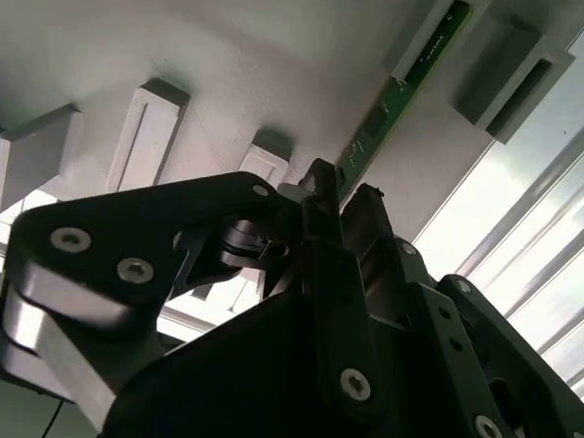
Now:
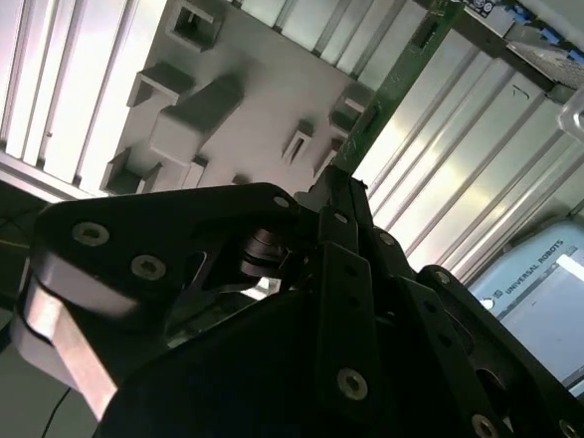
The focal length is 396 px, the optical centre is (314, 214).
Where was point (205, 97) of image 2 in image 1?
out of view
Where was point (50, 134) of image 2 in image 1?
out of view
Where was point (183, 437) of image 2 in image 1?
on the gripper
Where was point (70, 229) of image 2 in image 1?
on the gripper
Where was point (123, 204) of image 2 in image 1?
on the gripper
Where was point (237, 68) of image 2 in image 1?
out of view
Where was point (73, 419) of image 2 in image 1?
out of view
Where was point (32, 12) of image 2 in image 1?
out of view
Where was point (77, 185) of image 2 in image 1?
out of view
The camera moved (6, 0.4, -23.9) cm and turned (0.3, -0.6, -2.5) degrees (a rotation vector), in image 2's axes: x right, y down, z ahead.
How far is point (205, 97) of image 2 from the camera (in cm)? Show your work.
Same point in image 1: out of view, so can't triangulate
Depth ≈ 31.0 cm
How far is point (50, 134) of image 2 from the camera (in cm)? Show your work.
Same point in image 1: out of view, so can't triangulate
Depth ≈ 40.5 cm
